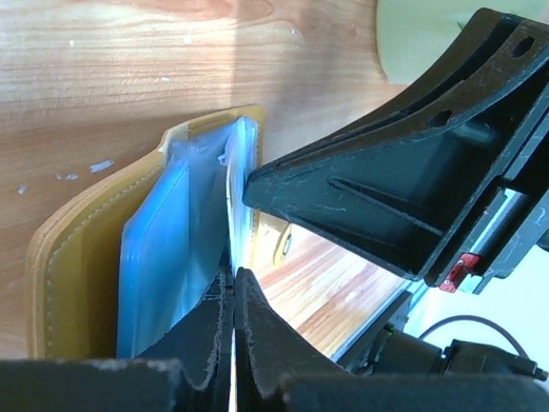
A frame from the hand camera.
**Which is further off, the spot at [386, 357] or the spot at [173, 242]?**
The spot at [386, 357].

**Are the camera and the spot at [240, 89] separated by more than 3 in?**
Yes.

**Estimate the camera's range to the spot at [271, 346]. A rough figure will do.**
3 in.

**Please tell me the depth of the spot at [151, 105] as seen from the camera. A rough figure will do.**
6 in.

